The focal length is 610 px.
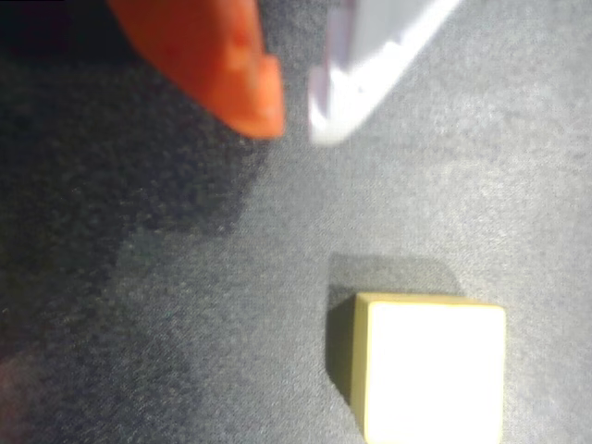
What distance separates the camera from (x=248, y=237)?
0.124m

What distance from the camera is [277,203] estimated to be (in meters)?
0.124

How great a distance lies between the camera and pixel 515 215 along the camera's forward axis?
13.0 cm

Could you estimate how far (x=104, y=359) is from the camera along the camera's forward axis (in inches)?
4.70

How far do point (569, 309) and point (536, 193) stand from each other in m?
0.027

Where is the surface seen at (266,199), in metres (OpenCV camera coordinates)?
(-0.010, -0.004, 0.124)

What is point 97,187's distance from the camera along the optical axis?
120 millimetres

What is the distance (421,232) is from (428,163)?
0.015 m

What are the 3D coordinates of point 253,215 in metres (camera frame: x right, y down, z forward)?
(-0.013, -0.001, 0.124)

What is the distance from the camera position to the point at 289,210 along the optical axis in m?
0.125

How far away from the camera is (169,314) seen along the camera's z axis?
122mm

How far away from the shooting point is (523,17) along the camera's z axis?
0.424 ft
